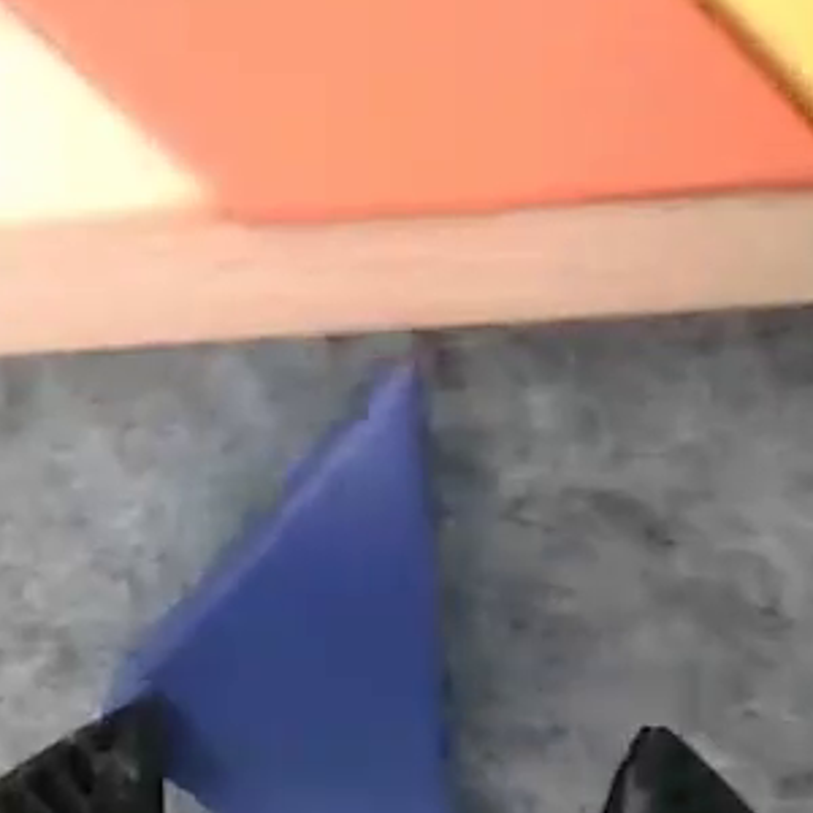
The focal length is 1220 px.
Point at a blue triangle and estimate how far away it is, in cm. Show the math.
Pixel: (321, 632)
Edges: (111, 698), (443, 671)
Size in the image = sqrt((443 - 111)^2 + (698 - 671)^2) = 333 px
True size ≈ 3.3 cm
Distance = focal length * true size / size in the image = 1220 * 3.3 / 333 = 12.1 cm
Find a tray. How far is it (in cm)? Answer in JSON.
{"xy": [185, 294], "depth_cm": 10.3}
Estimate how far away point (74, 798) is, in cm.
10.8
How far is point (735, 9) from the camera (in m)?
0.094
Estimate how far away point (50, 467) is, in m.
0.118
